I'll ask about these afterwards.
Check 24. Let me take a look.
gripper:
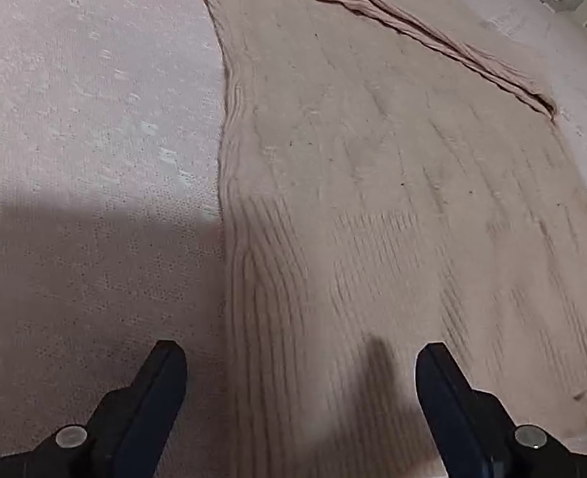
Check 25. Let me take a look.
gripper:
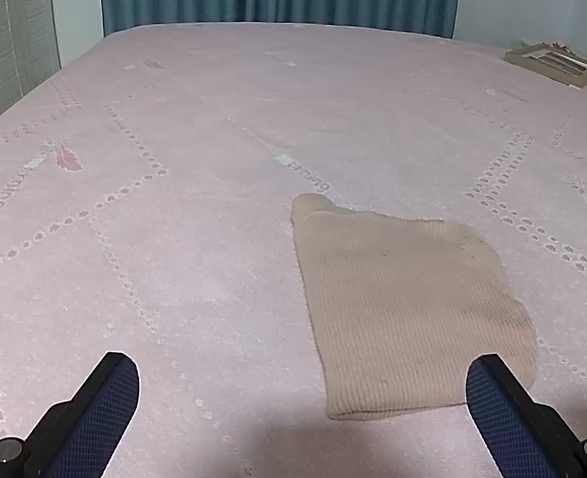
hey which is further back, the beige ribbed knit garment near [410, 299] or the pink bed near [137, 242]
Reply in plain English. It would be the pink bed.
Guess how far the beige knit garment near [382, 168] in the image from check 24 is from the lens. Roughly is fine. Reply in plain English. Depth: 20 cm.
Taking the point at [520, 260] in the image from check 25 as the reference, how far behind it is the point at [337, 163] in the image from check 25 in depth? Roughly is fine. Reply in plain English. 17 cm behind.
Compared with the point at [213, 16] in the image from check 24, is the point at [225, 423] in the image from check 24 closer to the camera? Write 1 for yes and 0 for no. 1
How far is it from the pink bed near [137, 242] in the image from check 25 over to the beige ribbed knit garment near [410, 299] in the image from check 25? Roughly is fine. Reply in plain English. That's roughly 33 cm.
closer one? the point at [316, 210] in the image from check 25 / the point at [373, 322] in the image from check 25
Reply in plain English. It's the point at [373, 322] in the image from check 25.
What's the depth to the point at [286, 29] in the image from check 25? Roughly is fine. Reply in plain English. 145 cm or so.
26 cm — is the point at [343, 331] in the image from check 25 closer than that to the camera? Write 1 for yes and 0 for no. 0
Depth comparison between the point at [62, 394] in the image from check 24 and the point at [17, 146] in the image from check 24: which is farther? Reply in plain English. The point at [17, 146] in the image from check 24 is farther.
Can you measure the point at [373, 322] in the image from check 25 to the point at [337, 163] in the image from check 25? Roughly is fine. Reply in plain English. Somewhere around 37 cm.
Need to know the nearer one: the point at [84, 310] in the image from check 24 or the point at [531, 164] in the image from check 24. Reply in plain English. The point at [84, 310] in the image from check 24 is closest.
